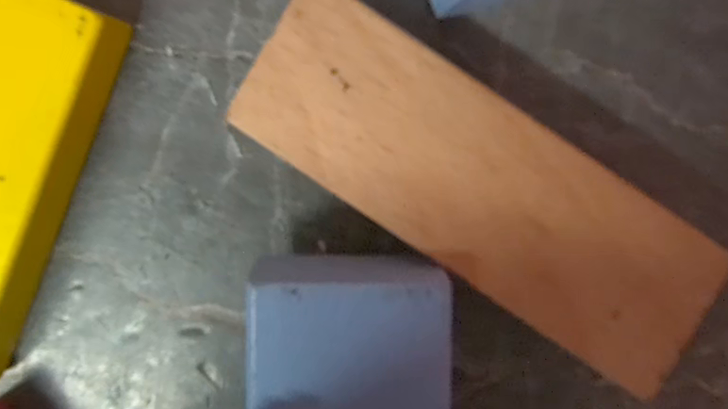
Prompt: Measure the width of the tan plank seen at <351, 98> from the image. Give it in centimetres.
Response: Somewhere near 2.4 cm.

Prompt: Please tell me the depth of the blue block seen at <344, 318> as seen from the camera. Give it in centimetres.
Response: Its depth is about 8.6 cm.

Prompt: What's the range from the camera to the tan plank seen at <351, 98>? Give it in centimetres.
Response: Maybe 9.3 cm.

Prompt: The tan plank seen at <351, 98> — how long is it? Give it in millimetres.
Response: Somewhere around 74 mm.

